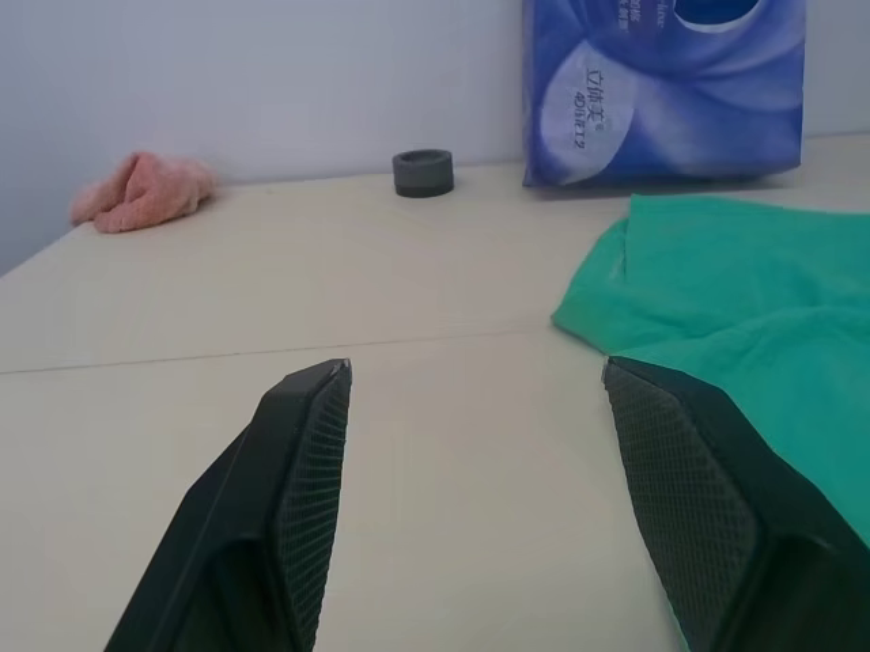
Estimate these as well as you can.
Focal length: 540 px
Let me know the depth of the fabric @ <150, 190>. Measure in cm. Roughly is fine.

~52 centimeters

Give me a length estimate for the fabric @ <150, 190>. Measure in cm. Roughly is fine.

~14 centimeters

